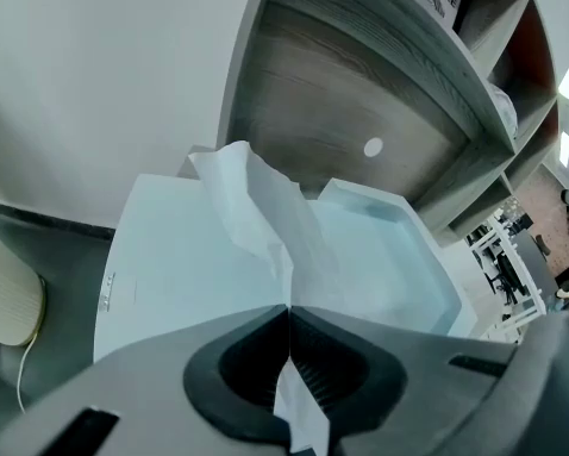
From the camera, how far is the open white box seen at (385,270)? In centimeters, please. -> 29.1
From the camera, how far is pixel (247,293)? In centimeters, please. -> 17.6
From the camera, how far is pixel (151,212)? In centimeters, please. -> 18.5
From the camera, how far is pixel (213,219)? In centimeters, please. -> 21.3
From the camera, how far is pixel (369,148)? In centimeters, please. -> 37.1
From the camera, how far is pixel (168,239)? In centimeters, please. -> 17.6
